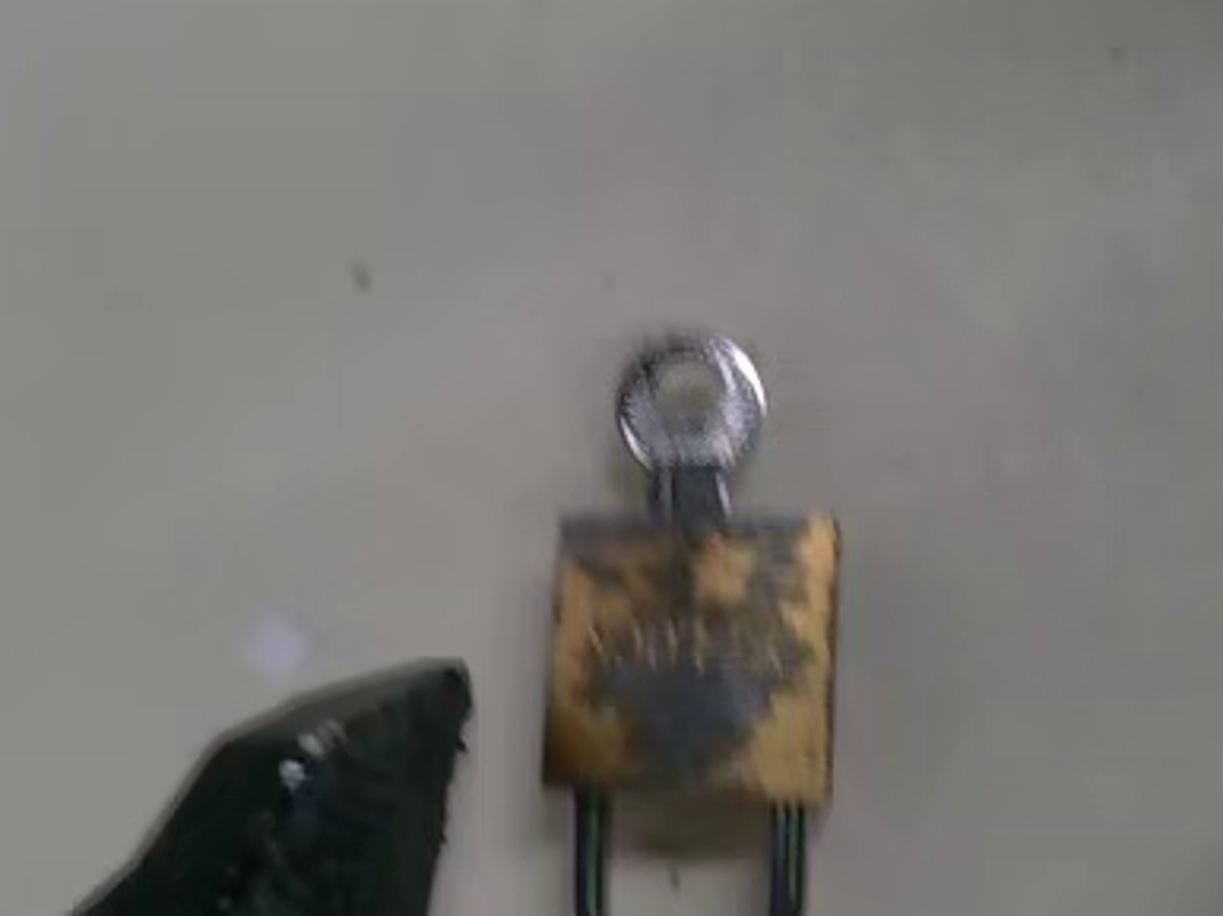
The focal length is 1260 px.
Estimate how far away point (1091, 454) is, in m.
0.102
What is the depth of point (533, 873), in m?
0.100
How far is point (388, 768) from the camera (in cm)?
8.7
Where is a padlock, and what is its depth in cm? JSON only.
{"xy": [695, 638], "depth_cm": 9.7}
